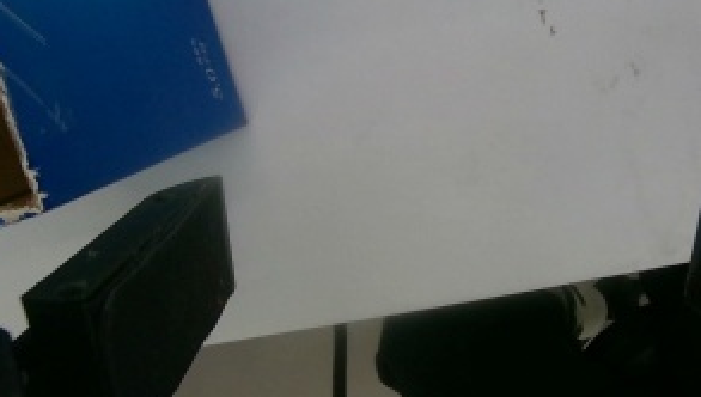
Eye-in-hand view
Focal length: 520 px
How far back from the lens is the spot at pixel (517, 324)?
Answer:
45.5 centimetres
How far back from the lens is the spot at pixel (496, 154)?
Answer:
30.0 centimetres
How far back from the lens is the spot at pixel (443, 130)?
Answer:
30.1 centimetres
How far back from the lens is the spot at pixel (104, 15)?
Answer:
20.6 centimetres
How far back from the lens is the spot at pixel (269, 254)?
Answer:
34.5 centimetres
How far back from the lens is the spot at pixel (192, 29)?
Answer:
27.2 centimetres
